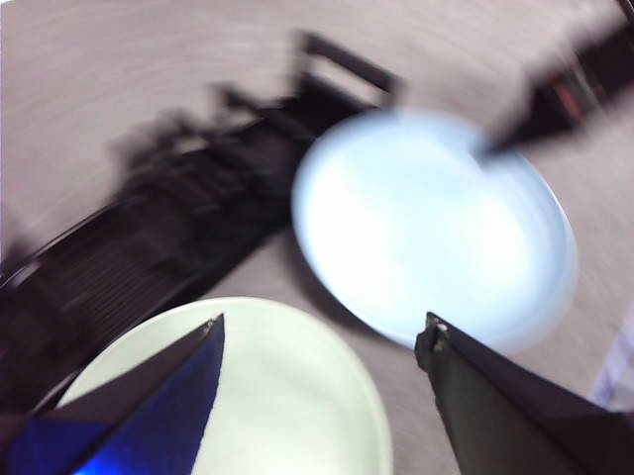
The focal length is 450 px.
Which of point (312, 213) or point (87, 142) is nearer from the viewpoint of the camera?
point (312, 213)

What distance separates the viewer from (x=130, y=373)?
0.095 metres

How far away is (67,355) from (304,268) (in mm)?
173

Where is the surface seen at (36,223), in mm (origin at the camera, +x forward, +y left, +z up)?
(374, 239, 12)

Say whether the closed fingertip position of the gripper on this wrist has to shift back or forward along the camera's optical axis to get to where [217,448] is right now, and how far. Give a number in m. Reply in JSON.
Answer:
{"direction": "forward", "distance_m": 0.151}

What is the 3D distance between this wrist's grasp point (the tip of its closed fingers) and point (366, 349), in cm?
20.3

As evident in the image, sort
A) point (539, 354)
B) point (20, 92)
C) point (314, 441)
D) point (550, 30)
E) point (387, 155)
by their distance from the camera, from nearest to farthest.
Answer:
point (314, 441) → point (539, 354) → point (387, 155) → point (20, 92) → point (550, 30)

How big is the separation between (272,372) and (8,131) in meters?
0.360

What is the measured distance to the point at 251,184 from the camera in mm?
325

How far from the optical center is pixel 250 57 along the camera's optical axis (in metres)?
0.531

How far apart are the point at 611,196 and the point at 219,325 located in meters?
0.436

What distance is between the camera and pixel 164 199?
36.9cm

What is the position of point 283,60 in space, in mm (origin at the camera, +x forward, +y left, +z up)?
(532, 48, 209)

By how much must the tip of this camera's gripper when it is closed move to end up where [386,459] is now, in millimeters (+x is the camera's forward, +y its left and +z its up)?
(139, -38, -107)

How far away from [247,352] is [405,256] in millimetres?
148

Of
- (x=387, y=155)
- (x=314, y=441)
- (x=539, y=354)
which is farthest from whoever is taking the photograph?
(x=387, y=155)

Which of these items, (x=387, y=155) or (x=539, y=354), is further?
(x=387, y=155)

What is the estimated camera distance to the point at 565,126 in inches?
13.29

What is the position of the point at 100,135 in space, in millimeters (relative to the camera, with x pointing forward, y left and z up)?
(441, 218, 101)

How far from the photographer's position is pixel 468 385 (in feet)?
0.333

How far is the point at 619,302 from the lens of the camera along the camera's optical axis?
36.3 centimetres

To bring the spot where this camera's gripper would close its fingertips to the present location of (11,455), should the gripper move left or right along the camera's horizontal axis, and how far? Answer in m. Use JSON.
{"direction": "left", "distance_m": 0.037}

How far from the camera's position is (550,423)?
0.243 ft

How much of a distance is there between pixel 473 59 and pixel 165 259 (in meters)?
0.438

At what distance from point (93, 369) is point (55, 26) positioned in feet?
1.543

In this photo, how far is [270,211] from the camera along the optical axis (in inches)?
13.97

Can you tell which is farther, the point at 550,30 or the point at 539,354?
the point at 550,30
